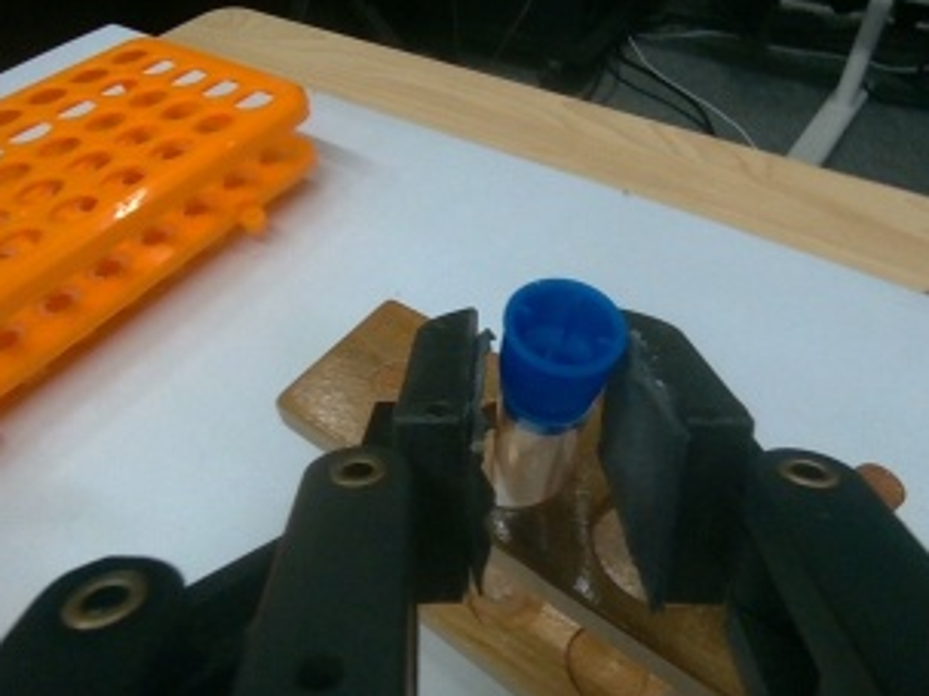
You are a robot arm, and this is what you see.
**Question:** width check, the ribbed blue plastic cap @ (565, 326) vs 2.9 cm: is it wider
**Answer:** No

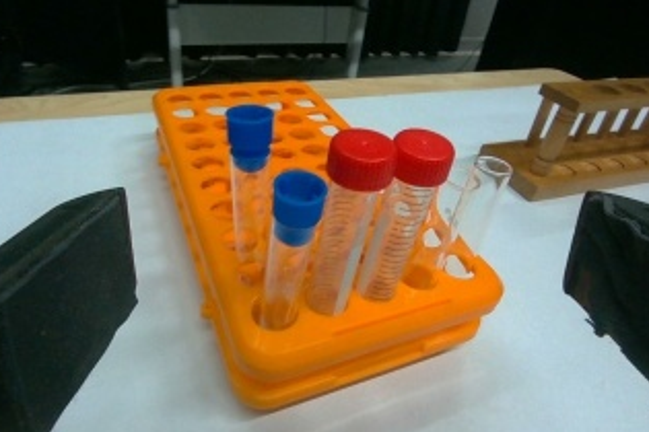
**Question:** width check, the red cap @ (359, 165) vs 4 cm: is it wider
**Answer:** No

